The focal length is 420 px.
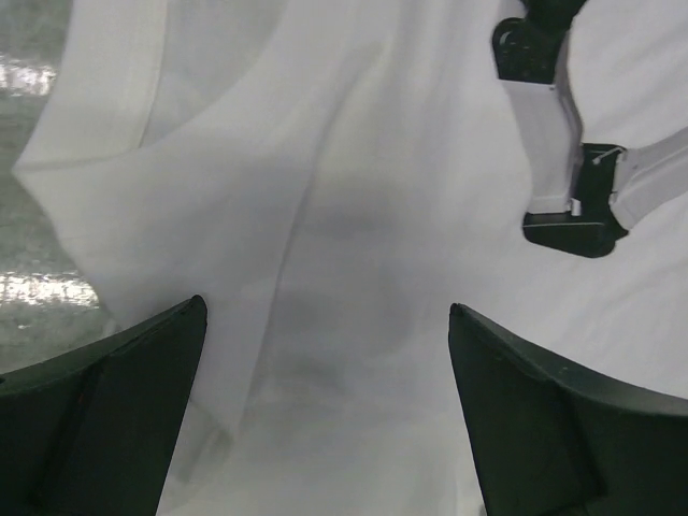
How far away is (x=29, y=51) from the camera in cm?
13.2

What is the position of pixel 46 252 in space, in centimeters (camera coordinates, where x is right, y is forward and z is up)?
(-10.3, 14.5, 0.3)

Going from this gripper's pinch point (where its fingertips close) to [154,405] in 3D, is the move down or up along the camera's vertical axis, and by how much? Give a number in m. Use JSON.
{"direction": "down", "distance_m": 0.020}

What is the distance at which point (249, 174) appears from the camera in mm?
164

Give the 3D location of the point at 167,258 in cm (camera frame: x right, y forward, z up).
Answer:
(-6.7, 15.9, 0.1)

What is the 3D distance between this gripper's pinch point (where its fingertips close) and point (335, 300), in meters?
0.039

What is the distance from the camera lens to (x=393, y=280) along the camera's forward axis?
19.7 centimetres

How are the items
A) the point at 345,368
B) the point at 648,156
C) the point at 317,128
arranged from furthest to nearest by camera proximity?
the point at 648,156 → the point at 345,368 → the point at 317,128

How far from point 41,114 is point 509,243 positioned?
0.673 feet

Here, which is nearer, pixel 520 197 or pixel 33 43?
pixel 33 43

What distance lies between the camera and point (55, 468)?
0.241ft

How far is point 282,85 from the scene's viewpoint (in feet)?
0.528

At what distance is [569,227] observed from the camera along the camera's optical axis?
229mm

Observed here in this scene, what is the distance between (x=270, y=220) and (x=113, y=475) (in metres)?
0.104

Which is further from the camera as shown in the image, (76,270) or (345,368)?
(345,368)

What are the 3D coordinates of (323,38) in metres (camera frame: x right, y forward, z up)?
(-0.008, 0.163, 0.087)

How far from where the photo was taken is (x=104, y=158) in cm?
14.5

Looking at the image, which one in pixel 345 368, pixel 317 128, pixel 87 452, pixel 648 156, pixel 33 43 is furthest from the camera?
pixel 648 156

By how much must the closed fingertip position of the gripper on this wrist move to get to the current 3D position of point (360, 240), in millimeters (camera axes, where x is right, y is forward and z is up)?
(14, 37, 27)

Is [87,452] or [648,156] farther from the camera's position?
[648,156]

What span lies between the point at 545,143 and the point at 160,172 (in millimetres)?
180

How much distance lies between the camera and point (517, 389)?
90 millimetres

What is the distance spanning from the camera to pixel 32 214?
0.141 m

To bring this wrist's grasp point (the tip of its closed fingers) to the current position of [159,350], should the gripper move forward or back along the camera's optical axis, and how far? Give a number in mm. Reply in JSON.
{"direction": "back", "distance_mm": 36}

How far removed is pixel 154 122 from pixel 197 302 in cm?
6.6

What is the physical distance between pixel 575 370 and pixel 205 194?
133 millimetres

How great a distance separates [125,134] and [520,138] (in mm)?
174
